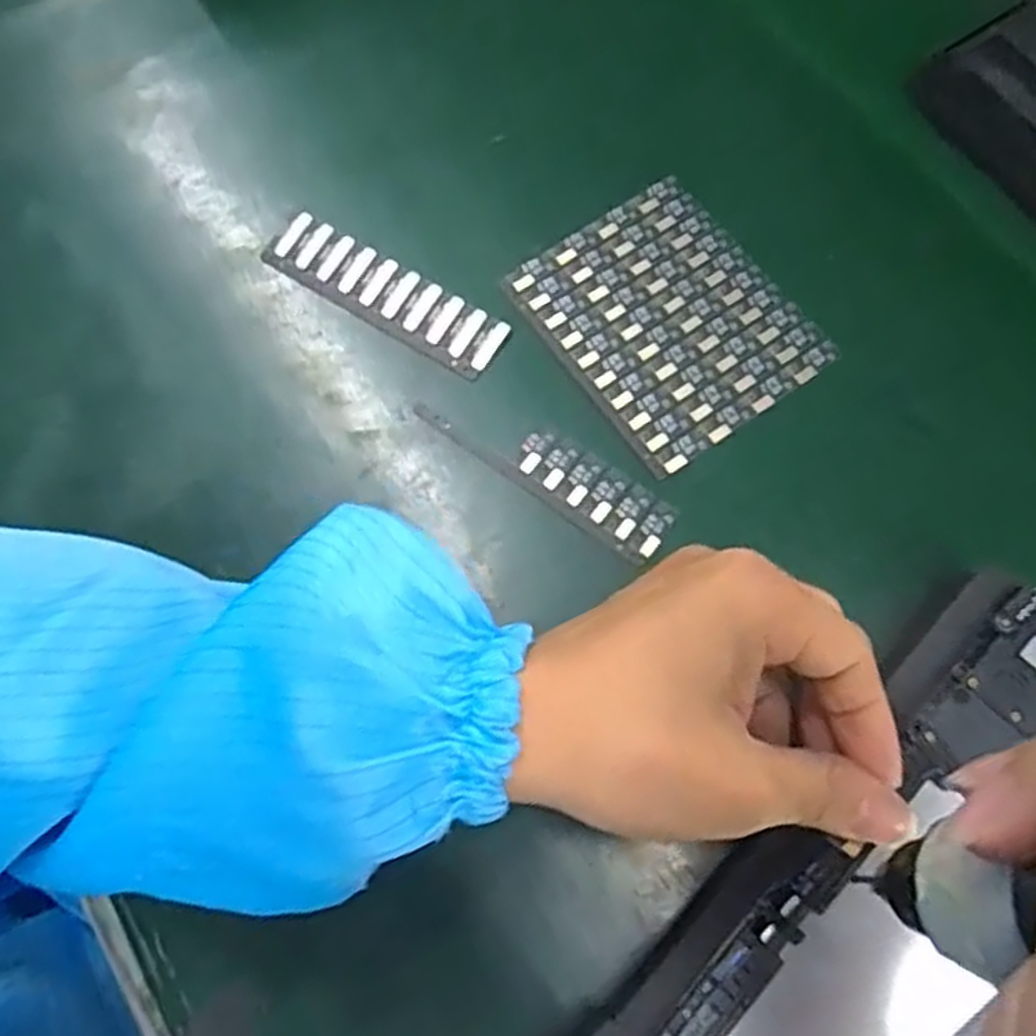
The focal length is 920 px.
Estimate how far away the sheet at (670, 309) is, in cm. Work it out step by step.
Endpoints: (591, 221), (751, 420)
Actual span ~ 9.4 cm
Span in the image = sqrt((751 - 591)**2 + (420 - 221)**2) = 255 px
Depth = focal length * actual span / span in the image = 920 * 9.4 / 255 = 33.9 cm
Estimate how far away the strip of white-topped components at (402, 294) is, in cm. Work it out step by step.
Endpoints: (277, 234), (496, 356)
Actual span ~ 9.3 cm
Span in the image = sqrt((496 - 277)**2 + (356 - 234)**2) = 251 px
Depth = focal length * actual span / span in the image = 920 * 9.3 / 251 = 34.1 cm
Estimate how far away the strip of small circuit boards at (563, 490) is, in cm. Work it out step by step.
Endpoints: (417, 404), (654, 556)
Actual span ~ 9.8 cm
Span in the image = sqrt((654 - 417)**2 + (556 - 404)**2) = 282 px
Depth = focal length * actual span / span in the image = 920 * 9.8 / 282 = 32.0 cm
